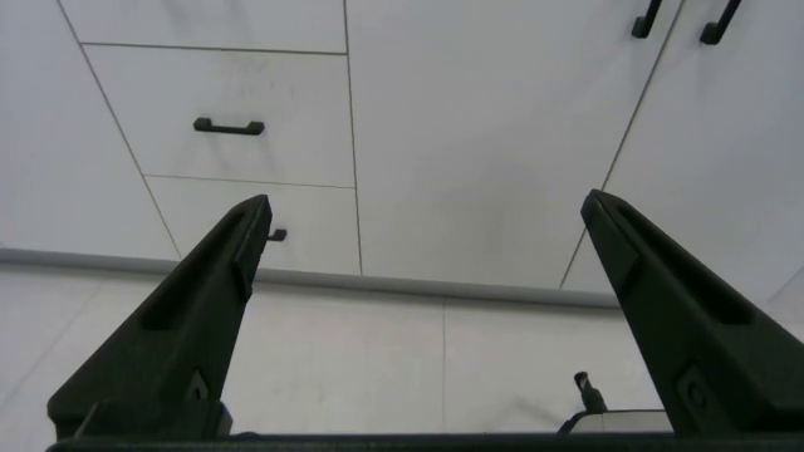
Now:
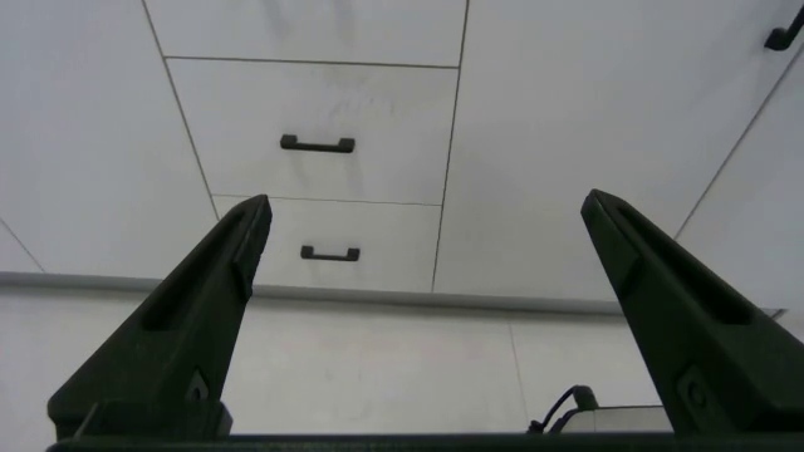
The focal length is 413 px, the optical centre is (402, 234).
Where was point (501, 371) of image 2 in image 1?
[426, 352]
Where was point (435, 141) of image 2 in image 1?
[337, 124]
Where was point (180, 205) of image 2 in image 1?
[116, 184]
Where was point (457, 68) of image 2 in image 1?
[346, 54]
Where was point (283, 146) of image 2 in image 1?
[197, 128]
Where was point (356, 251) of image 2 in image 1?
[283, 232]
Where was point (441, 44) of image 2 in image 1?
[327, 31]
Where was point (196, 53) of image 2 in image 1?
[109, 40]
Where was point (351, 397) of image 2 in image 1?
[277, 371]
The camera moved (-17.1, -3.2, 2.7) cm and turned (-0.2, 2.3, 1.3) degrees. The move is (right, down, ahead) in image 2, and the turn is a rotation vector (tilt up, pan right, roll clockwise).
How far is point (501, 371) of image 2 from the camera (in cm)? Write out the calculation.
Match in image 1: (426, 352)
Lens distortion: small
Corrected for the turn = (426, 352) rotated by (0.2, -2.3, -1.3) degrees = (412, 350)
Shift in x = 412 - 501 = -89 px
Pixels from centre = 412 - 402 = 10 px
Depth = (focal length * move right - pixels from centre * move ahead) / shift = (413 * (-17.1) - 10 * 2.7) / (-89) = (-7062.3 - 27) / (-89) = -7089.3 / (-89) = 79.7 cm
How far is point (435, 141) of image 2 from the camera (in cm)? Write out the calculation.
Match in image 1: (337, 124)
Lens distortion: small
Corrected for the turn = (337, 124) rotated by (0.2, -2.3, -1.3) degrees = (317, 123)
Shift in x = 317 - 435 = -118 px
Pixels from centre = 317 - 402 = -85 px
Depth = (focal length * move right - pixels from centre * move ahead) / shift = (413 * (-17.1) - (-85) * 2.7) / (-118) = (-7062.3 - (-229.5)) / (-118) = -6832.8 / (-118) = 57.9 cm
